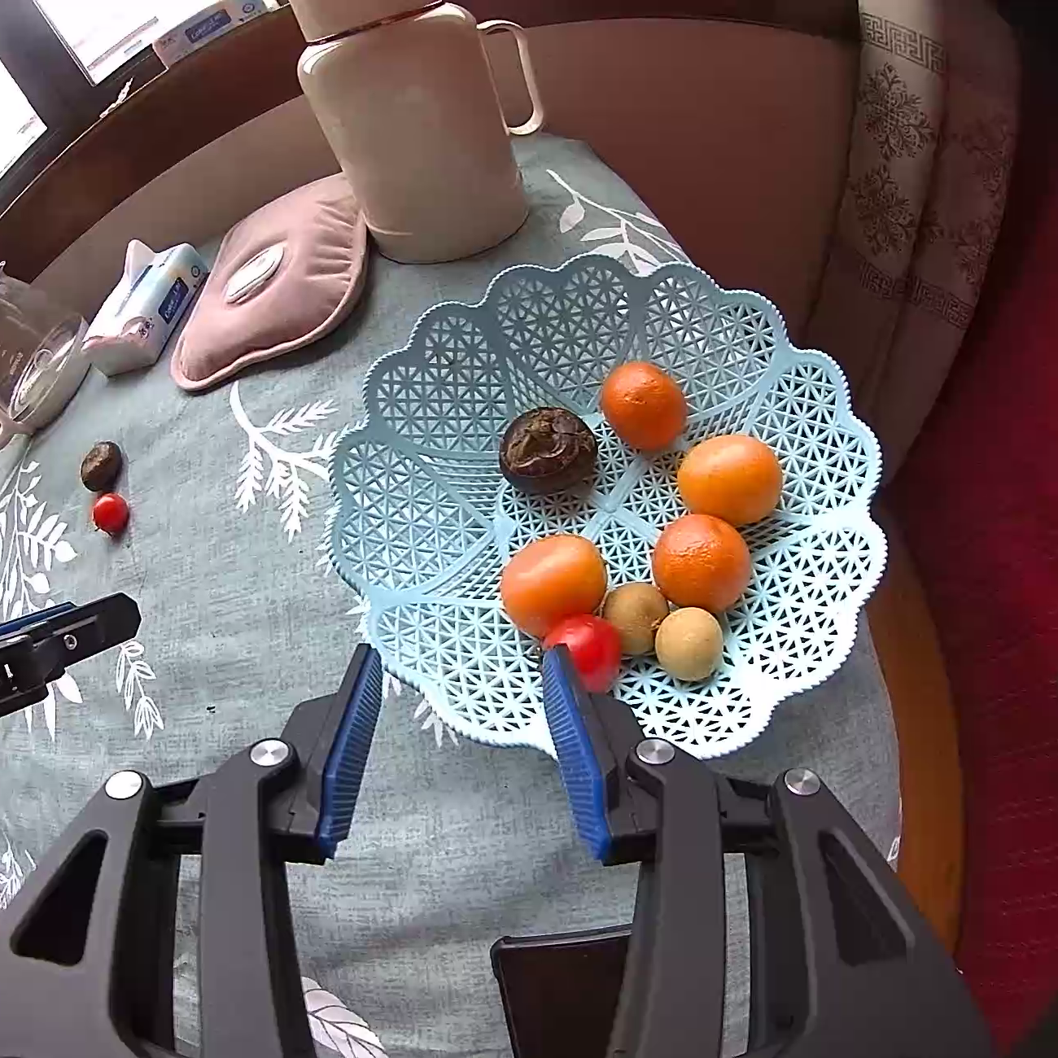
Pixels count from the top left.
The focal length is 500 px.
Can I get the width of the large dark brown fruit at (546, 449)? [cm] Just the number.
4.2

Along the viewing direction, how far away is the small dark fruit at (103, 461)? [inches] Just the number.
12.4

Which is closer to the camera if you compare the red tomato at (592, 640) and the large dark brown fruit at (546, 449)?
red tomato

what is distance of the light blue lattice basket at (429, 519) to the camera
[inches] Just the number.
8.6

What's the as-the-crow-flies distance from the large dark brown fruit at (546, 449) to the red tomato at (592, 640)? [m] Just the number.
0.084

